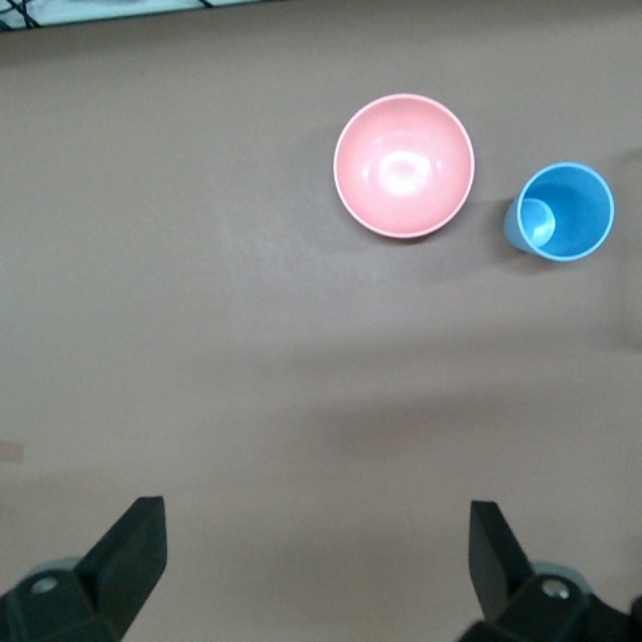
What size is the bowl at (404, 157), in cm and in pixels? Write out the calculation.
Physical size ≈ 13.6 cm
Opposite edges: (403, 94), (403, 237)
Size in the image = 237 - 94 = 143 px
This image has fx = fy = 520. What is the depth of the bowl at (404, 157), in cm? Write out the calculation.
Depth = focal length · physical size / size in the image = 520 · 13.6 / 143 = 49.5 cm
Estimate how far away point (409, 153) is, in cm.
53.2
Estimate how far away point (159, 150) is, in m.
0.558
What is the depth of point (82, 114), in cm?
55.8
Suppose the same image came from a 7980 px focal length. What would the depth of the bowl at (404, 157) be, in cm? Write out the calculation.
Depth = focal length · physical size / size in the image = 7980 · 13.6 / 143 = 758.9 cm
